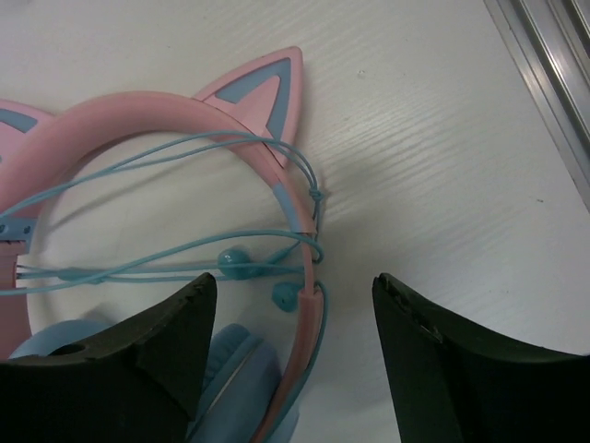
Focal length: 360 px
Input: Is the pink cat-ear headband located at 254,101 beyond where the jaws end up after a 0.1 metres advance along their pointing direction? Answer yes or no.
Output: No.
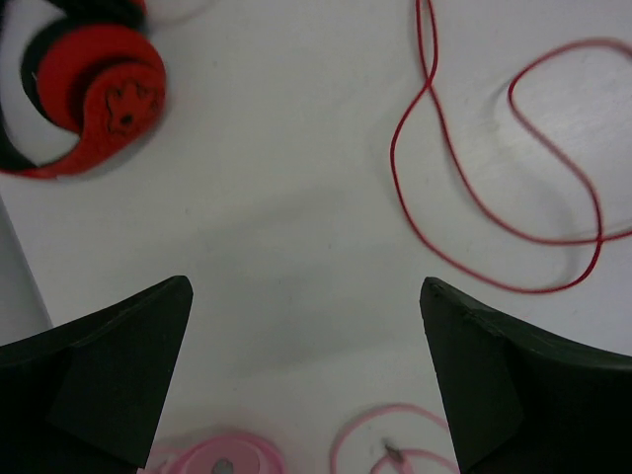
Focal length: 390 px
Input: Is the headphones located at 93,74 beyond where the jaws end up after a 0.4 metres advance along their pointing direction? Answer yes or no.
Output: No.
